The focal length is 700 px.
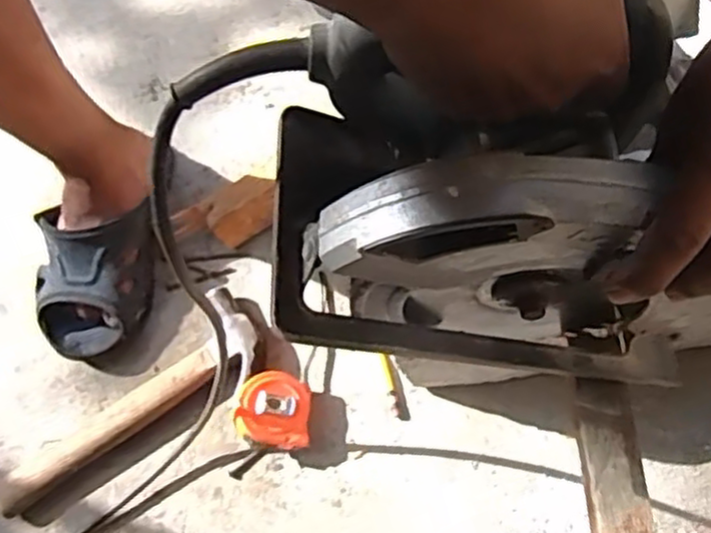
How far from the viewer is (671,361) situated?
1.475 feet

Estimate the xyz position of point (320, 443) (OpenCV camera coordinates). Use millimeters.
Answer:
(-28, 175, 713)

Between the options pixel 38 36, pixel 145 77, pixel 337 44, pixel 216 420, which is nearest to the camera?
pixel 337 44

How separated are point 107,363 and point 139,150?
235 mm

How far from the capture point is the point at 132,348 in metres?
0.79

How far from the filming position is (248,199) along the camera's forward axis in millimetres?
779

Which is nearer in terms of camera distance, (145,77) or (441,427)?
(441,427)

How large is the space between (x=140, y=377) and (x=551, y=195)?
2.001 feet

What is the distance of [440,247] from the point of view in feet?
0.99

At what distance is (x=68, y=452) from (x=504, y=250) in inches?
22.98

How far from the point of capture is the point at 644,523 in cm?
39.4

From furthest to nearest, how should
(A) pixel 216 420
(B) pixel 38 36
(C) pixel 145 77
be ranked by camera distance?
(C) pixel 145 77 → (A) pixel 216 420 → (B) pixel 38 36

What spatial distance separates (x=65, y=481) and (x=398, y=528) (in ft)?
1.08

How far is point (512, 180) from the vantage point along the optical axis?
0.938ft

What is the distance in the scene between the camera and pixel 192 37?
3.229 ft

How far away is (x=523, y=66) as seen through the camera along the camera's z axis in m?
0.27

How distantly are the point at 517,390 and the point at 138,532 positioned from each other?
0.39 m

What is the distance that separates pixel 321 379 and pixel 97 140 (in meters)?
0.34

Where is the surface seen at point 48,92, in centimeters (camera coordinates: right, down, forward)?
(-26.7, -15.7, 70.0)

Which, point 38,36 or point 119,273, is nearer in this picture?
point 38,36

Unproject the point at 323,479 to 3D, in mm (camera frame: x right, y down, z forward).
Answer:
(-24, 206, 698)

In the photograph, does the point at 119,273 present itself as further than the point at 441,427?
Yes

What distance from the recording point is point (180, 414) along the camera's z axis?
2.470 feet
